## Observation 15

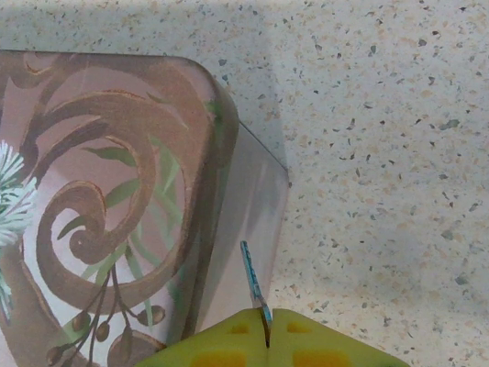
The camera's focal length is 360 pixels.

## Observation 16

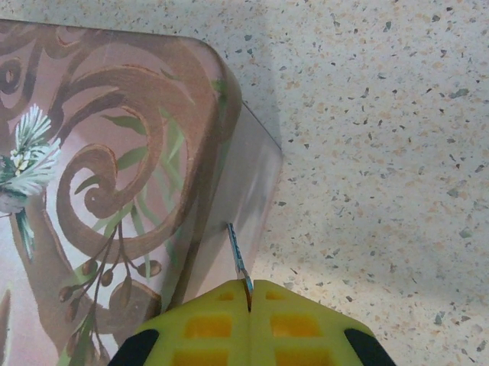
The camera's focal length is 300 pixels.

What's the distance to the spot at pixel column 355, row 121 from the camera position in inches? 5.6
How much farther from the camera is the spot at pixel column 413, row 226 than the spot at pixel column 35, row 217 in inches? 1.7
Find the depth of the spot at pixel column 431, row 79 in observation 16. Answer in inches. 5.3
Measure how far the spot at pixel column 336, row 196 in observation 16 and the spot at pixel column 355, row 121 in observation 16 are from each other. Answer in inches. 1.5
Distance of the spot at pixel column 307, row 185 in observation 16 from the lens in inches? 5.7
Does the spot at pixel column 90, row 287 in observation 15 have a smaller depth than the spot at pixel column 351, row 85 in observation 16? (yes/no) yes
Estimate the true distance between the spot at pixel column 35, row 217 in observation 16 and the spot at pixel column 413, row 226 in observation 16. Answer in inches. 5.5
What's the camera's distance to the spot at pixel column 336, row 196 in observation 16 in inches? 5.5
